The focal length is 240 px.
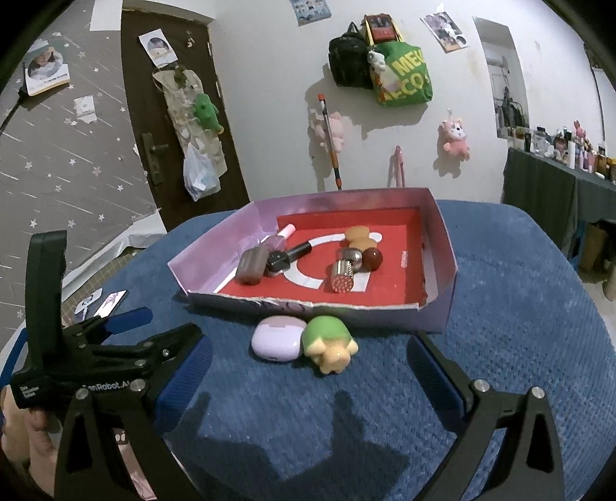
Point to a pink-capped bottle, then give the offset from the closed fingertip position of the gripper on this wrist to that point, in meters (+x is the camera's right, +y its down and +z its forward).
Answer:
(281, 237), offset (-0.045, -0.085, 0.250)

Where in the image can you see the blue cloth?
(520, 308)

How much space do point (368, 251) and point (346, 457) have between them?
22.2 centimetres

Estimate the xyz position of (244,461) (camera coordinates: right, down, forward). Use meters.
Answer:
(-0.047, 0.141, 0.125)

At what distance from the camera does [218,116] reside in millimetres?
1247

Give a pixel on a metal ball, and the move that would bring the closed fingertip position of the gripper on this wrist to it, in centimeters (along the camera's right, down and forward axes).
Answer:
(352, 258), offset (5.1, -4.7, 14.9)

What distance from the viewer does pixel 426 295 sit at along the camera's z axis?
221 mm

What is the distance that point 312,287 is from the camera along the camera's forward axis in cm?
28.3

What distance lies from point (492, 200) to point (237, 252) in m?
1.625

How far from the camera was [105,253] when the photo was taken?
23.97 inches

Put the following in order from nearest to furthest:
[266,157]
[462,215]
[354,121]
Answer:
1. [462,215]
2. [354,121]
3. [266,157]

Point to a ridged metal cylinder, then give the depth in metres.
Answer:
(341, 278), 0.258 metres

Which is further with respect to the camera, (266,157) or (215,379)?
(266,157)

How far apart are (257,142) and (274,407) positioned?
63.05 inches

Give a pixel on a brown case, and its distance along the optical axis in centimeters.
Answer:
(252, 264), 30.0 centimeters

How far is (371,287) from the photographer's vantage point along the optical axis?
0.259 metres

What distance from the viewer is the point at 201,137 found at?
1.081m

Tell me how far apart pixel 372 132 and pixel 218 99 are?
104.2 cm

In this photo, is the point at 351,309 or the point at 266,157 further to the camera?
the point at 266,157

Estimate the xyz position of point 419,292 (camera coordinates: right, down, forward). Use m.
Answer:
(0.116, 0.026, 0.229)

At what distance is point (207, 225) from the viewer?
0.619 meters

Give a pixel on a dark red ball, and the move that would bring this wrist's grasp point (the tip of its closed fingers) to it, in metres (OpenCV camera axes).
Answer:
(374,258), offset (0.076, -0.047, 0.144)

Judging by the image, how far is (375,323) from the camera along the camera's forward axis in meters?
0.196
